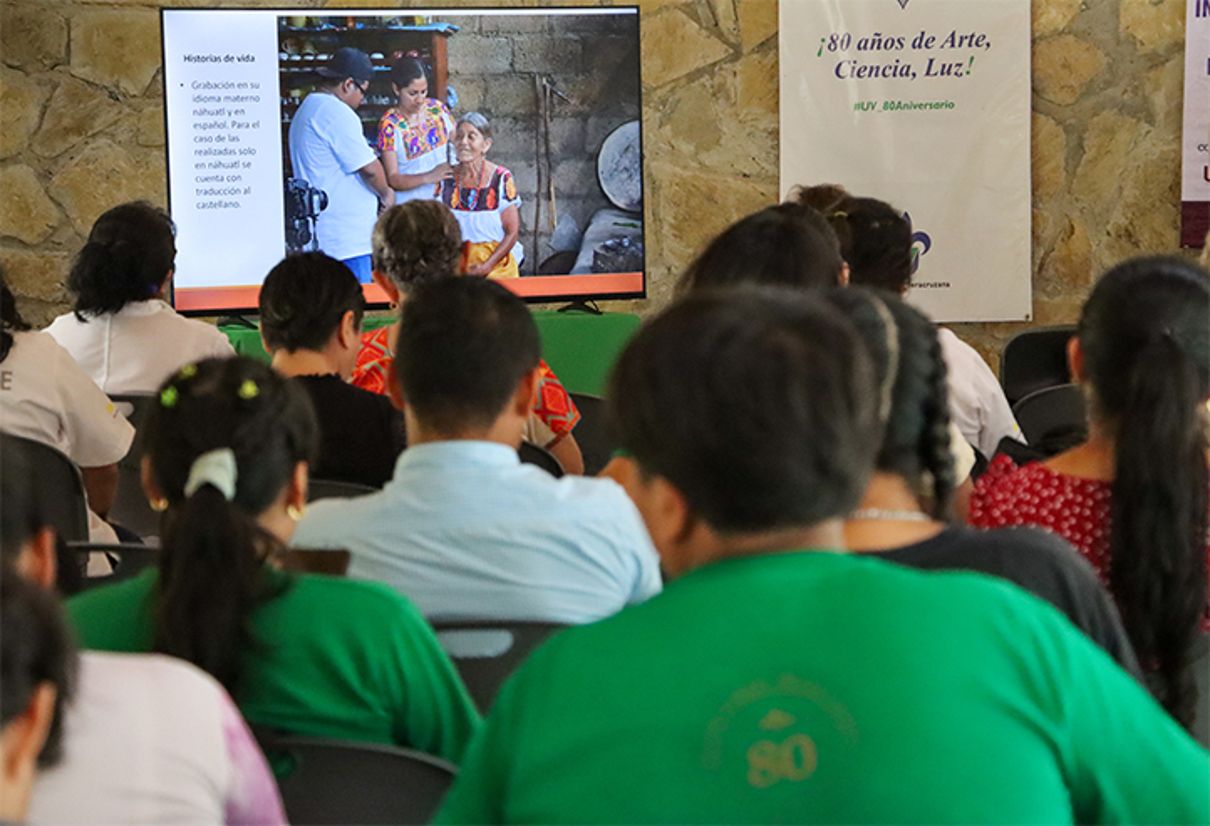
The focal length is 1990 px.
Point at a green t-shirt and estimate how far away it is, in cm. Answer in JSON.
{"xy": [319, 660], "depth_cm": 221.8}
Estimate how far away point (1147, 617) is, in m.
2.453
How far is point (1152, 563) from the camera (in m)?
2.467
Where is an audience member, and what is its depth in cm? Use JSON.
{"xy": [257, 604], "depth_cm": 221.4}
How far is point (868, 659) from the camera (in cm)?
171.2
